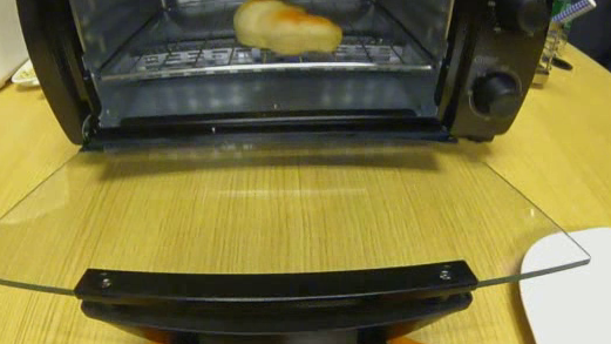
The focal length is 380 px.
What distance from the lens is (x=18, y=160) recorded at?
24.7 cm

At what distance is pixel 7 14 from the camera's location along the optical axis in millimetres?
335

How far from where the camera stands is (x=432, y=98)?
0.774ft

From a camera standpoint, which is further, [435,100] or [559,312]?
[435,100]

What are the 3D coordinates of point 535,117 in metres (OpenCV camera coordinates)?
(0.208, -0.056, 0.289)

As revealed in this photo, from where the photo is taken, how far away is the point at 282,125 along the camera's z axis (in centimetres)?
24.0

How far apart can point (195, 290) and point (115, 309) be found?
3.0 centimetres

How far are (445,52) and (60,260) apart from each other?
0.265 meters

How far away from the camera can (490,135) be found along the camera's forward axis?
0.233 meters

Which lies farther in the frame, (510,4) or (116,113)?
(116,113)

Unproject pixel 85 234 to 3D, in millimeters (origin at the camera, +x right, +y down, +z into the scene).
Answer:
(-132, 42, 194)

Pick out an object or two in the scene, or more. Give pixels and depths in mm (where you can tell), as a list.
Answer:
- empty white plate [603,312]
- black electric oven [495,25]: 177 mm

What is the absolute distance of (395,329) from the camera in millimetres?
108

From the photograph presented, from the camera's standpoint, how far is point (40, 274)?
0.550ft

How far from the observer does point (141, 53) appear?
27.0 cm

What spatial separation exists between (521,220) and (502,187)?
0.031 m

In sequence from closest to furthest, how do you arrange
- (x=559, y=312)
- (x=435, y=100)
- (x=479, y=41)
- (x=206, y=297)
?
(x=206, y=297)
(x=559, y=312)
(x=479, y=41)
(x=435, y=100)

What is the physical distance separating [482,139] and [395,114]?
0.074 metres
